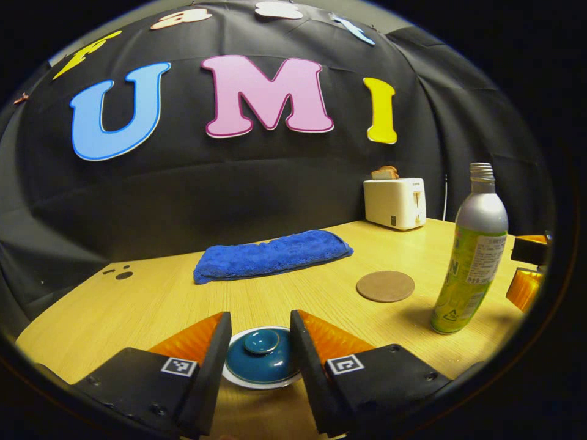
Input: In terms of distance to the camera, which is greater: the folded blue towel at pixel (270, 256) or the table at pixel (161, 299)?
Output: The folded blue towel.
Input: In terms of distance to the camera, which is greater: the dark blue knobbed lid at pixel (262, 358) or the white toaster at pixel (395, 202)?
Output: The white toaster.
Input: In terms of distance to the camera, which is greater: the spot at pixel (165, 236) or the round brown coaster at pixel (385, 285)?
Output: The spot at pixel (165, 236).
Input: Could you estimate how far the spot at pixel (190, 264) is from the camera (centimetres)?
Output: About 45.5 cm.
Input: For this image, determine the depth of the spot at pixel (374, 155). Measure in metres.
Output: About 0.609 m.
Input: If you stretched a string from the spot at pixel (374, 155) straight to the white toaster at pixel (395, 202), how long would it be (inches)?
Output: About 8.3 in.
